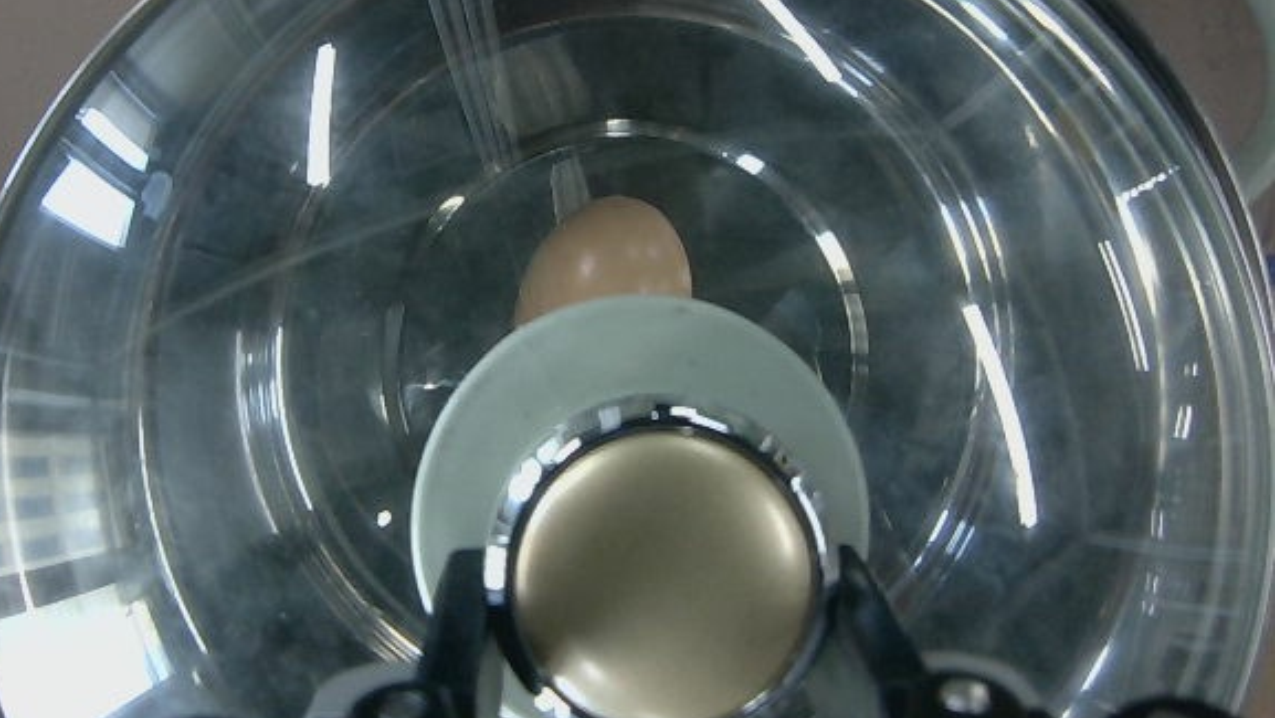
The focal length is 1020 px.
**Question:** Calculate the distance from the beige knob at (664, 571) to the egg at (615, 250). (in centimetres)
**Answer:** 12.2cm

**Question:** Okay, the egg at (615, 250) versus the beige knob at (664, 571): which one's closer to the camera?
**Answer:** the beige knob

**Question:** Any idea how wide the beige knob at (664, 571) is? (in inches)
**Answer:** 1.6in

